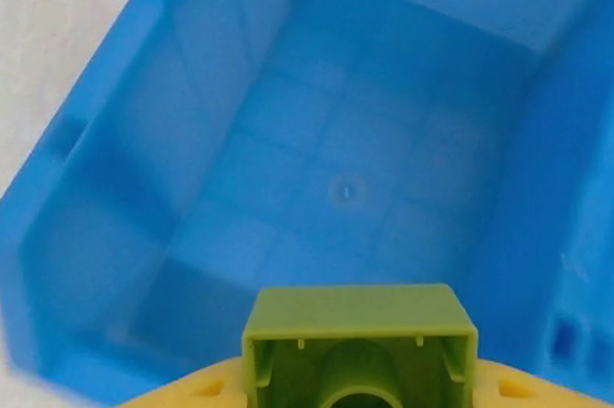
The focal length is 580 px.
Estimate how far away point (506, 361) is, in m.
0.165
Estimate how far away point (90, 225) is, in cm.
17.0
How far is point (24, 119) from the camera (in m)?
0.265
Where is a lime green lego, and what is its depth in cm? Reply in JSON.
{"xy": [360, 372], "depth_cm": 7.9}
